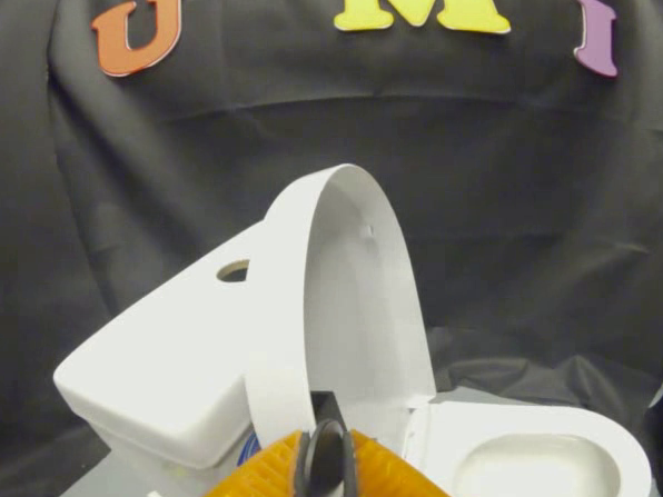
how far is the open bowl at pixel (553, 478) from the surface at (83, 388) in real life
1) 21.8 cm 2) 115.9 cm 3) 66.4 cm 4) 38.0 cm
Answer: 3) 66.4 cm
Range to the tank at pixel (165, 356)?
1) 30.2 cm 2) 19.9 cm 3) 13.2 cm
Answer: 2) 19.9 cm
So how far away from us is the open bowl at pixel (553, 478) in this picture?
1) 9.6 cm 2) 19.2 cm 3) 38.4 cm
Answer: 3) 38.4 cm
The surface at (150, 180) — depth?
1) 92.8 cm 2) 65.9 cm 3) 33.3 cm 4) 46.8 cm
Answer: 1) 92.8 cm
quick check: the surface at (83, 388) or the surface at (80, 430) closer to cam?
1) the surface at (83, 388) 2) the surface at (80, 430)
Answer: 1) the surface at (83, 388)
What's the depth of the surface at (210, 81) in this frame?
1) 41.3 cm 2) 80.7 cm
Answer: 2) 80.7 cm
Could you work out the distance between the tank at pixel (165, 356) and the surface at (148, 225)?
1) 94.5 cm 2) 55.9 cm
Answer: 1) 94.5 cm
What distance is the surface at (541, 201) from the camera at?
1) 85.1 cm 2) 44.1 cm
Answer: 1) 85.1 cm
